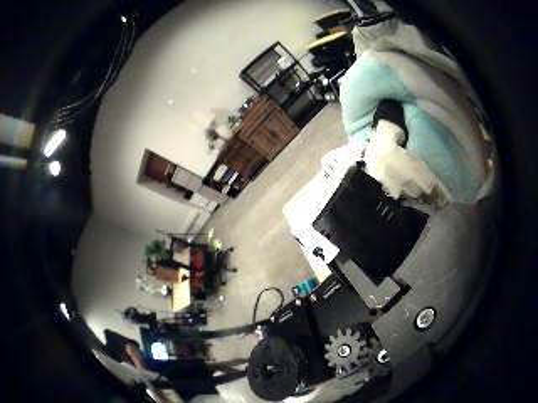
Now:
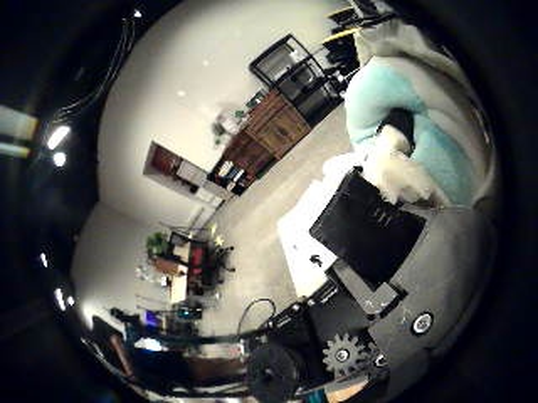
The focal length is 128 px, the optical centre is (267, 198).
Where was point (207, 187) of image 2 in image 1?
[202, 191]
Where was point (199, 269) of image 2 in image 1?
[201, 272]
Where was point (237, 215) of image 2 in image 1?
[234, 217]
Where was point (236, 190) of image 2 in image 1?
[231, 193]
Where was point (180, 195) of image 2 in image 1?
[175, 202]
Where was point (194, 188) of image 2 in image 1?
[189, 194]
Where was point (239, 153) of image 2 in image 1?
[233, 157]
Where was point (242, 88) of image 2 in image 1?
[234, 94]
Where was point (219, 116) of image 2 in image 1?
[212, 122]
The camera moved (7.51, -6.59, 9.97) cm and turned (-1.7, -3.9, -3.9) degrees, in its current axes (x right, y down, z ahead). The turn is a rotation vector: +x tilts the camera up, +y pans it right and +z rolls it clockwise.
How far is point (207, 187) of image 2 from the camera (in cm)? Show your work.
Same point in image 1: (202, 191)
Lens distortion: small
Corrected for the turn = (202, 191) rotated by (1.7, 3.9, 3.9) degrees = (213, 183)
Disparity in x = 213 − 207 = 6 px, too small to triangulate
Estimated depth ≈ 274.9 cm
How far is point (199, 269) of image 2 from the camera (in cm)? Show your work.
Same point in image 1: (201, 272)
Lens distortion: too large to triangulate
Estimated depth ≈ 163.9 cm
